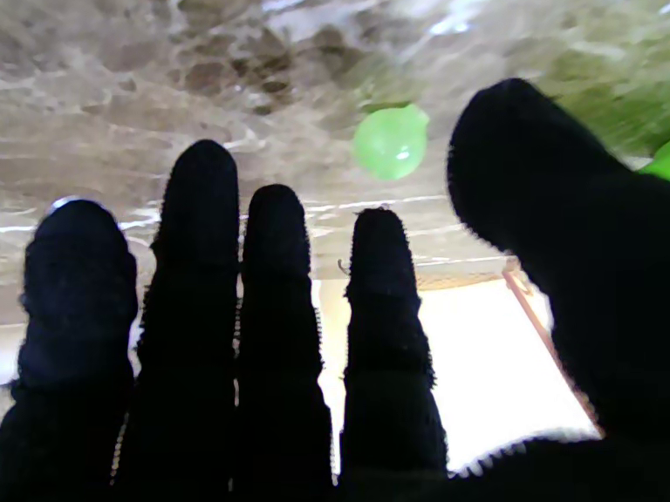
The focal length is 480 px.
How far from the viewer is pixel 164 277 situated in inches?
3.61

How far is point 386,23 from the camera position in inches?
4.09

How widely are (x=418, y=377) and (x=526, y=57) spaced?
83 mm

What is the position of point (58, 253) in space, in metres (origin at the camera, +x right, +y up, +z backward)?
(-0.046, 0.000, -0.073)

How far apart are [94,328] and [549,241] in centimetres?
7.1

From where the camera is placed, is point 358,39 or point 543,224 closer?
point 543,224

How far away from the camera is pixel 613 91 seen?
0.151 metres

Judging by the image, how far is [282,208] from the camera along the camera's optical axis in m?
0.113

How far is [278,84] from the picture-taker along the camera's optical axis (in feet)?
0.391

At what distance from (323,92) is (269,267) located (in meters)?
0.051

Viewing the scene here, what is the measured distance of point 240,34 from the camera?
9.8 cm

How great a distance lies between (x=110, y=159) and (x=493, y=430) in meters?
0.437

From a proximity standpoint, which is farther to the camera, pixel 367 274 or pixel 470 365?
pixel 470 365

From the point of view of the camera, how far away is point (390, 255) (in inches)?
4.71

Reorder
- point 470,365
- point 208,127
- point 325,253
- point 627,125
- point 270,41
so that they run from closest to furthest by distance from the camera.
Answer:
point 270,41
point 208,127
point 627,125
point 325,253
point 470,365

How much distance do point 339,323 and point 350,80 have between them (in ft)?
1.076

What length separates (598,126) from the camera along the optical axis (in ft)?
0.561

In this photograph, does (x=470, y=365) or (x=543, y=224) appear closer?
(x=543, y=224)

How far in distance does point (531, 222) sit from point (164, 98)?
0.299 ft

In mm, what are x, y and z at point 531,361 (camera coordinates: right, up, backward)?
(195, -111, -529)

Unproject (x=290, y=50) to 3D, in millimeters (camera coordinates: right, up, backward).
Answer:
(-10, 46, -106)

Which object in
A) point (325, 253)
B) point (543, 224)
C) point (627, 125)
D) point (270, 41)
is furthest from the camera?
point (325, 253)

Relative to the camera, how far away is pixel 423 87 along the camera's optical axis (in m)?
0.131
